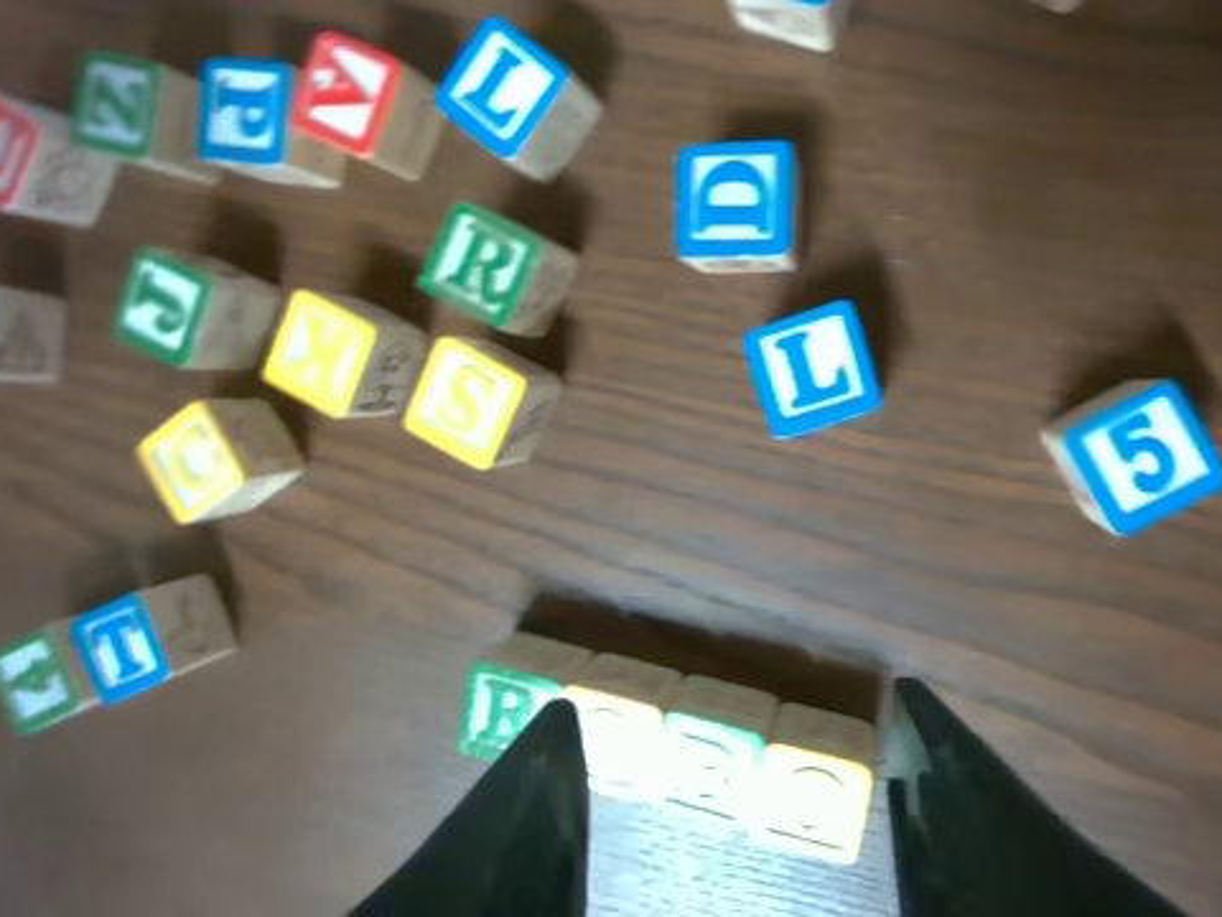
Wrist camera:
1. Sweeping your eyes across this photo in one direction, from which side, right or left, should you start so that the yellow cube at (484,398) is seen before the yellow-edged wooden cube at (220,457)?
Right
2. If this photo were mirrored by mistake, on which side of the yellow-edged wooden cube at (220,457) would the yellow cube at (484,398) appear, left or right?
Left
